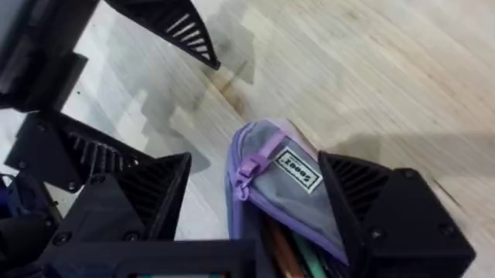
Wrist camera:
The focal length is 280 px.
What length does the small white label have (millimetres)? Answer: 39 mm.
